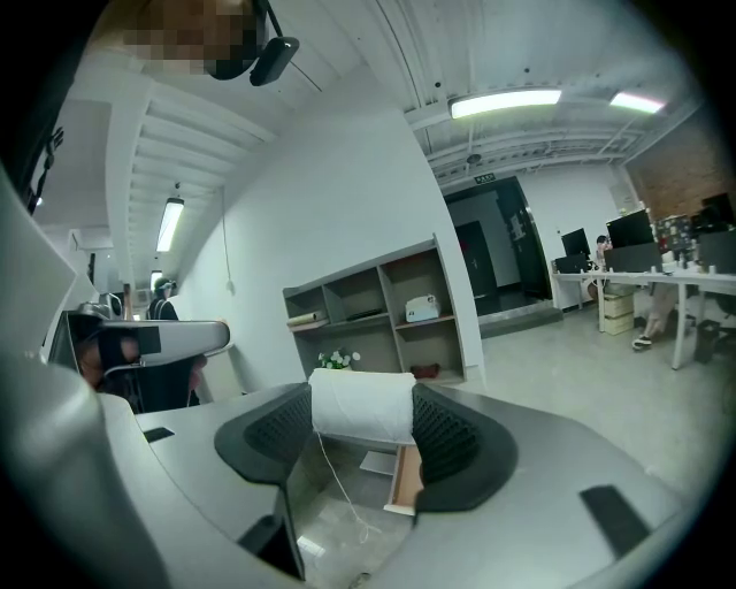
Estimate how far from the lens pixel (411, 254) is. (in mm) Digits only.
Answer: 627
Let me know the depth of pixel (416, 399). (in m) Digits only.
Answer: 0.083
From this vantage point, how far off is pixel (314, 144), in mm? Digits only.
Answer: 876
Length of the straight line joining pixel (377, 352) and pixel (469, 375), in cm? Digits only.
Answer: 42.4
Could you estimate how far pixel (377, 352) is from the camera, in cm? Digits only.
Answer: 82.7
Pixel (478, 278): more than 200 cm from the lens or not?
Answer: Yes.
